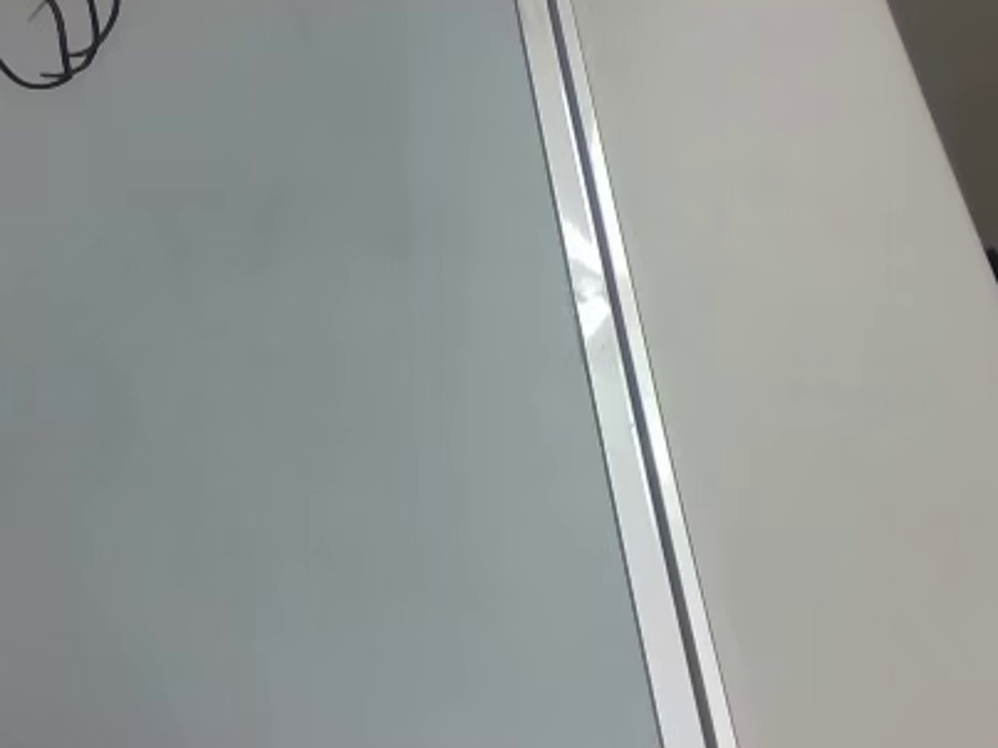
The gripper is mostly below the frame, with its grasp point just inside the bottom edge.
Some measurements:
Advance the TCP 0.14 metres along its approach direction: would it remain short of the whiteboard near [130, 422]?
yes
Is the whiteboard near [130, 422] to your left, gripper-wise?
yes
